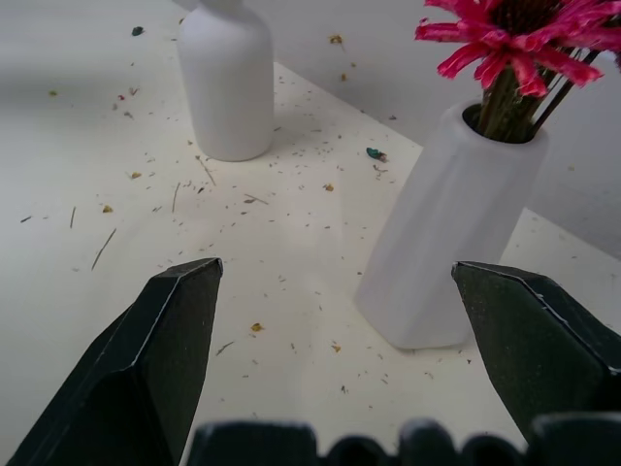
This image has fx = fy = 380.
How much further from the camera does pixel (495, 183) appear to be than pixel (119, 325) (inches)?
Answer:
3.6
How far does pixel (583, 367) lie from the point of view of this shot (inches)?
Answer:
2.4
Of pixel (337, 382) and pixel (188, 30), which one is farther from the camera?
Answer:
pixel (188, 30)
distance from camera to pixel (86, 254) (inches)?
Answer:
10.7
How far is pixel (560, 254) from me, looking through this camera (inches)?
Answer:
12.0
